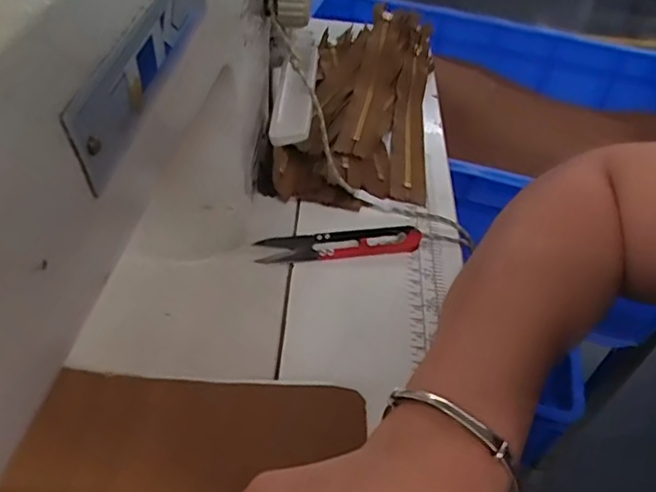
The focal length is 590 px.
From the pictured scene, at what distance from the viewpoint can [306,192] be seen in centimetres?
40.6

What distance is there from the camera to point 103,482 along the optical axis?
0.260 metres

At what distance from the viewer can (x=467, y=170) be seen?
1.830ft

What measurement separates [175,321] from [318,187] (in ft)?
0.449

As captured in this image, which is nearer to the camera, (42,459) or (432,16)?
(42,459)

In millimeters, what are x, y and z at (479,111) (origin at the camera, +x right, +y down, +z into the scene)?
(189, -169, 733)

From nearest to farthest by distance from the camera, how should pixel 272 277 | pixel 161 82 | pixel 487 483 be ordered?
pixel 161 82 < pixel 487 483 < pixel 272 277

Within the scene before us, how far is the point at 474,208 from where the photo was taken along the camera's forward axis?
585 millimetres

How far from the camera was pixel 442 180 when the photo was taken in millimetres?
432

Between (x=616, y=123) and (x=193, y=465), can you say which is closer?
(x=193, y=465)

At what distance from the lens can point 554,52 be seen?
73.5cm

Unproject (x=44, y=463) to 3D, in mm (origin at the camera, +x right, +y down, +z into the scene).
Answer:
(-126, 96, 259)

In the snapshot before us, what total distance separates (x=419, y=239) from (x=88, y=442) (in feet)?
0.729

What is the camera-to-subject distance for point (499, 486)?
21.8 cm

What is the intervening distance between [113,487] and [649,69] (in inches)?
30.57

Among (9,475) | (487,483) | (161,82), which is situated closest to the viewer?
(161,82)

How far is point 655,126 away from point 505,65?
0.717ft

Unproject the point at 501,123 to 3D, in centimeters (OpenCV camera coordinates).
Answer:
(22.0, -15.6, 74.3)

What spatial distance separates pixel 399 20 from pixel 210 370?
35.7 centimetres

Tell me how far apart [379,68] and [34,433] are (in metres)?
0.359

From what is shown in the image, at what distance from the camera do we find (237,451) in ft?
0.893

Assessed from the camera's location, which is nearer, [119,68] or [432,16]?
[119,68]

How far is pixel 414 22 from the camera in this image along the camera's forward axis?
0.510m
